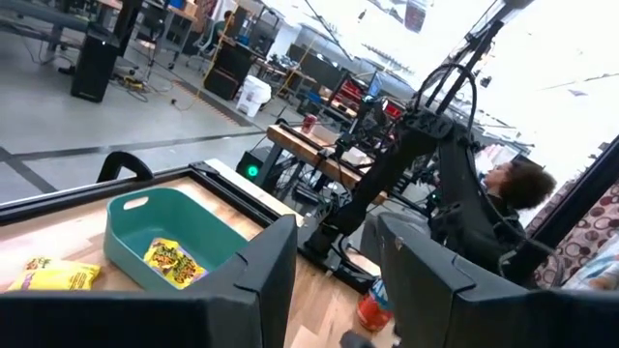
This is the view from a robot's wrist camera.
The bright yellow candy packet seen at 50,275 right of the gripper? Answer in JSON.
=> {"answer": false}
In the wrist image, what vertical offset does the bright yellow candy packet seen at 50,275 have from the end effector's pointing axis? (Unit: centimetres) Answer in JSON. Use signs: + is down.
=> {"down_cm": 18.8}
